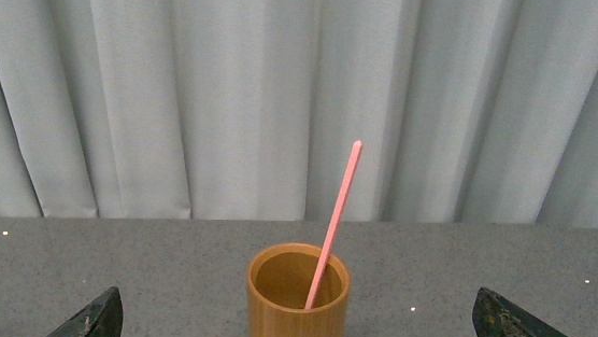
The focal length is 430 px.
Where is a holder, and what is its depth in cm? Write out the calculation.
Pixel: (297, 332)
Endpoints: (250, 330), (343, 330)
Span in pixels = 343 - 250 = 93 px
True span ≈ 7.4 cm
Distance = focal length * true span / span in pixels = 430 * 7.4 / 93 = 34.2 cm
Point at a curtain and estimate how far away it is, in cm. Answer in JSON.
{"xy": [180, 68], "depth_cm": 55.2}
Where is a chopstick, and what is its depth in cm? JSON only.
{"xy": [335, 223], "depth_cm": 34.8}
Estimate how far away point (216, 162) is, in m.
0.61
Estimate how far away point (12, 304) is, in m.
0.49
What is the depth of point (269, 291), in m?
0.38
